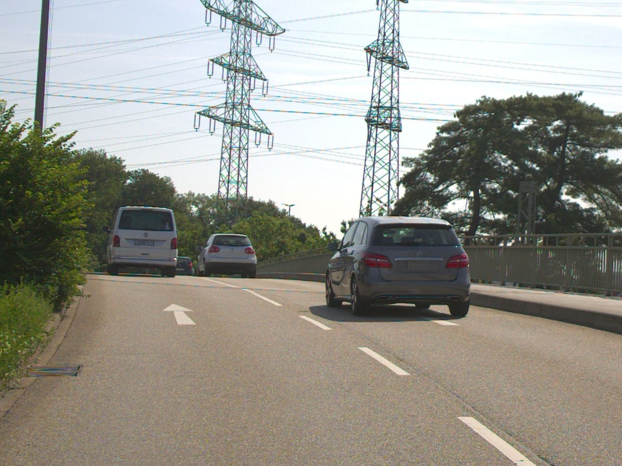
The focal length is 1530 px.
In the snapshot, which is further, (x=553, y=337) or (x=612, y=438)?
(x=553, y=337)

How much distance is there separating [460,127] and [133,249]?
86.0 ft

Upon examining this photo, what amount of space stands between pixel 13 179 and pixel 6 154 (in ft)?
2.88

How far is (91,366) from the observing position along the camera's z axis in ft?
50.3

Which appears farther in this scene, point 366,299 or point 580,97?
point 580,97

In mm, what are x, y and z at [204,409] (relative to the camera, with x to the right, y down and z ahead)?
(-832, 1368, 11959)

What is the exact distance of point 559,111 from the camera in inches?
2482

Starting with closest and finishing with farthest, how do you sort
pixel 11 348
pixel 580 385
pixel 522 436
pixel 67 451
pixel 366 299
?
1. pixel 67 451
2. pixel 522 436
3. pixel 11 348
4. pixel 580 385
5. pixel 366 299

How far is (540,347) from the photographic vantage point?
17.7 meters

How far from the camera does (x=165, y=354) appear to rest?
1671 cm

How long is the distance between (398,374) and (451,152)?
167 ft

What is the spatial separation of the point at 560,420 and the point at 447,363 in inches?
172

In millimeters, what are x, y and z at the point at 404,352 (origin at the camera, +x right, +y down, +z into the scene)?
(1033, 1316, 16949)

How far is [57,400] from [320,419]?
7.82 ft

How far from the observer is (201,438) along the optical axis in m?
10.5

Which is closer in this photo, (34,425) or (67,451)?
(67,451)

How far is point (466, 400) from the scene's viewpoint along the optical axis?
12707mm

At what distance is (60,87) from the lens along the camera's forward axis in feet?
106

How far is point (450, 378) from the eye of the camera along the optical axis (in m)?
14.2

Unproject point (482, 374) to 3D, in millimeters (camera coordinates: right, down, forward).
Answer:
(1641, 1344, 14656)

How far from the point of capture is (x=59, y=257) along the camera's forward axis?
21365 millimetres

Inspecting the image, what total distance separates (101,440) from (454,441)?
238cm

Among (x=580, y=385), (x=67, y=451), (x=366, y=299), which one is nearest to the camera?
(x=67, y=451)
